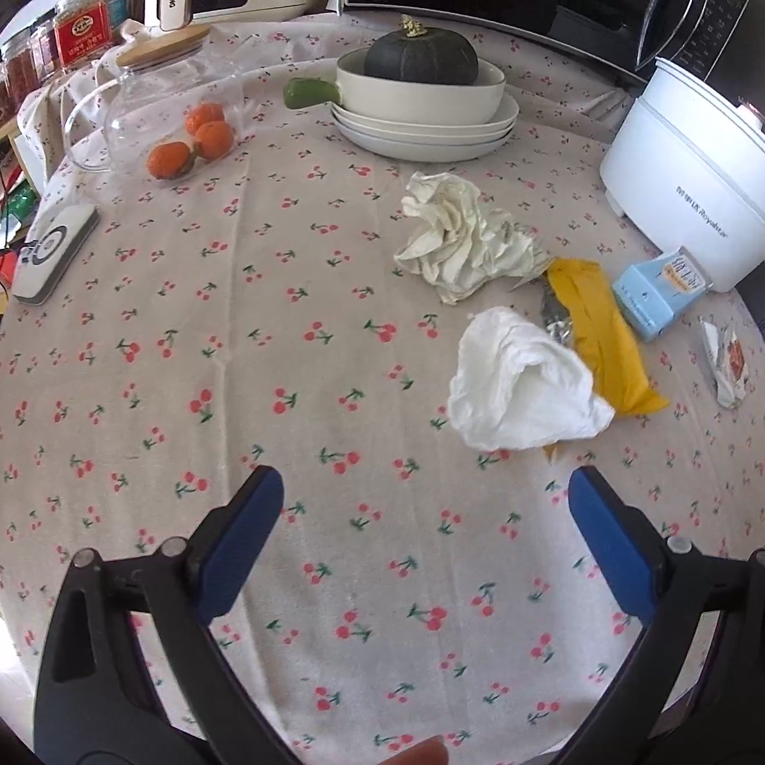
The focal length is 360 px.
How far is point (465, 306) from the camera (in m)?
0.218
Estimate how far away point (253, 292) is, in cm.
19.2
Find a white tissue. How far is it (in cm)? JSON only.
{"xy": [520, 391], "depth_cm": 16.9}
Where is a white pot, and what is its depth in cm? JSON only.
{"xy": [690, 166], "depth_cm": 21.1}
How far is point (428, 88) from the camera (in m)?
0.206
